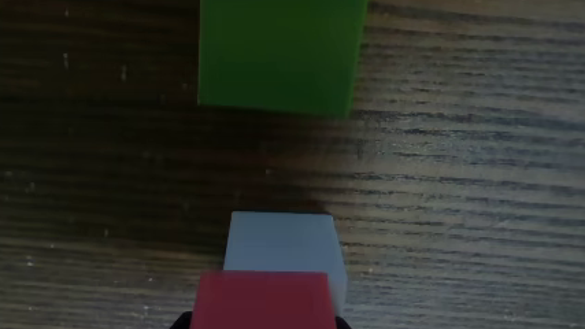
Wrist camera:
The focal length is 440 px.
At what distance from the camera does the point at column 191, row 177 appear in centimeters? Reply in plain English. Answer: Seen from the camera, the point at column 191, row 177 lies at a depth of 10.9 cm.
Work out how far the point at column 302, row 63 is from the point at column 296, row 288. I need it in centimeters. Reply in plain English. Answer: The Euclidean distance from the point at column 302, row 63 to the point at column 296, row 288 measures 4.1 cm.
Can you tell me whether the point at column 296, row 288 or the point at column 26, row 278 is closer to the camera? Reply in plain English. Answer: In this photo, of the point at column 296, row 288 and the point at column 26, row 278, the one closer to the camera is the point at column 296, row 288.
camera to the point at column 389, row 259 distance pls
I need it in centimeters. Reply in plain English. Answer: The camera sees the point at column 389, row 259 at a depth of 12.1 cm.
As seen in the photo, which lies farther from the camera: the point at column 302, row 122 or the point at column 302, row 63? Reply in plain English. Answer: Between the point at column 302, row 122 and the point at column 302, row 63, the object deeper in the scene is the point at column 302, row 122.
